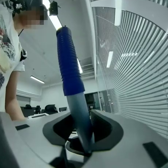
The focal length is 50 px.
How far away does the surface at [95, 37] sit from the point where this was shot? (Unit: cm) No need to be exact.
103 centimeters.
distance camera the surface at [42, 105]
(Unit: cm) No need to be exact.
409 centimeters.
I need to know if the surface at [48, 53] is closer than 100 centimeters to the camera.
No.
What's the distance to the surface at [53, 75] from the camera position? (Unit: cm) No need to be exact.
409 centimeters.
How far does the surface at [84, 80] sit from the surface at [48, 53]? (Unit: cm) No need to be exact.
294 centimeters.
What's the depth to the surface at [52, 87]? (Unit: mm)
4424 millimeters.
